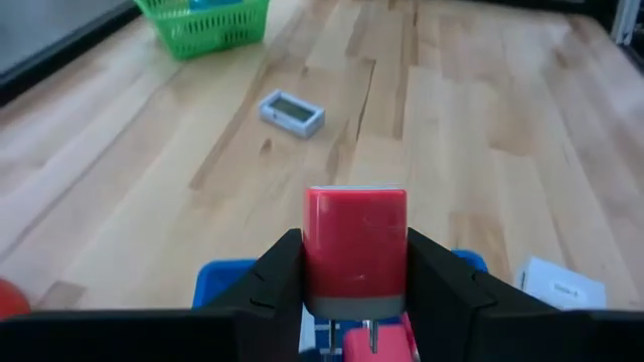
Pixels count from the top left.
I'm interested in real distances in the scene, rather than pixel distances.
The vector from the point at (82, 166) to the point at (90, 293) has a length of 5 inches.
The point at (358, 230) has a depth from the camera of 3 inches.
The point at (90, 293) is at a depth of 8 inches.
Between the point at (82, 166) and the point at (138, 344), the object deeper in the scene is the point at (82, 166).
The range from the camera to the point at (432, 179) is 12 inches.
In camera coordinates, the point at (530, 224) has a depth of 10 inches.
From where the picture was taken, the point at (125, 113) is about 13 inches away.
